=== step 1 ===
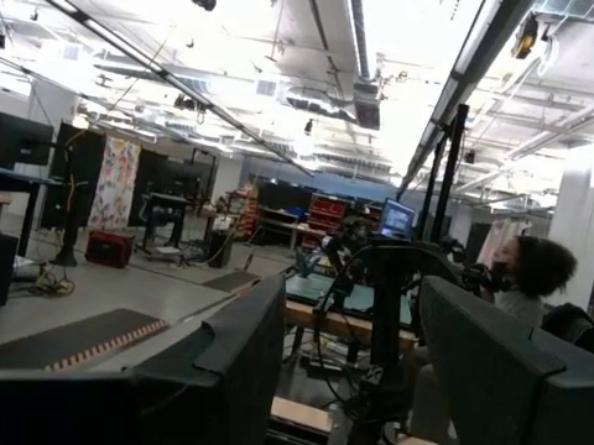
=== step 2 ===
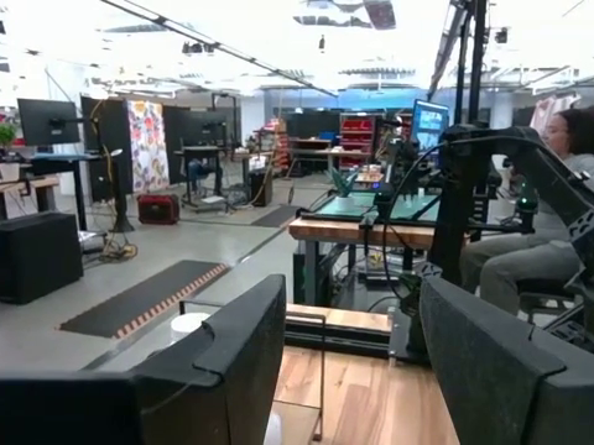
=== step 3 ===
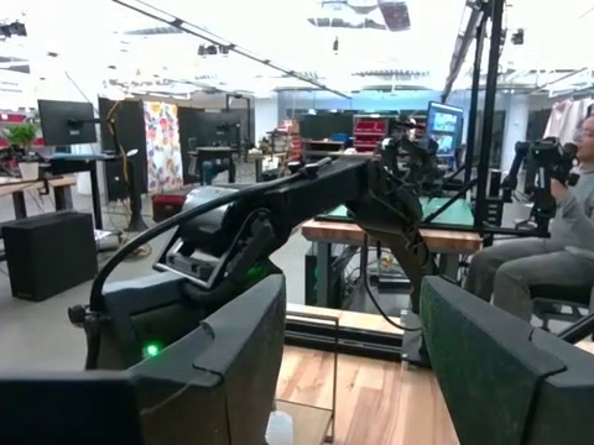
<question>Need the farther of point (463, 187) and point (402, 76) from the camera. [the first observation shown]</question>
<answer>point (463, 187)</answer>
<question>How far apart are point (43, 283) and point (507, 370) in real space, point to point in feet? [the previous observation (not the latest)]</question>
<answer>12.0ft</answer>
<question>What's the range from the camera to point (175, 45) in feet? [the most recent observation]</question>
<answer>17.9ft</answer>
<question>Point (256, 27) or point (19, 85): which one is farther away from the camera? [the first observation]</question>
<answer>point (19, 85)</answer>
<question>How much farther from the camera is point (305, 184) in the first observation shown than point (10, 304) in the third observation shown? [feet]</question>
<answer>9.3ft</answer>
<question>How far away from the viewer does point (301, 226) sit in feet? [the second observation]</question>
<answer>6.0ft</answer>
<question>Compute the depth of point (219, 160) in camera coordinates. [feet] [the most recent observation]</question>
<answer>18.3ft</answer>
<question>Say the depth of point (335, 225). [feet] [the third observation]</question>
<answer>6.0ft</answer>
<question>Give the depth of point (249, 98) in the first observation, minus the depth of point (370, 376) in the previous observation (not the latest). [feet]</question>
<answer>16.0ft</answer>
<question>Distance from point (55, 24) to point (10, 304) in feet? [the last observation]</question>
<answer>12.7ft</answer>
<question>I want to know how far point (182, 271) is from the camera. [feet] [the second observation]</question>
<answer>12.0ft</answer>
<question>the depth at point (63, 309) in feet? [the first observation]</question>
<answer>11.1ft</answer>
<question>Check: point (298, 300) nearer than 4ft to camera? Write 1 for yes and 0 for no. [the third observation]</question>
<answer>0</answer>
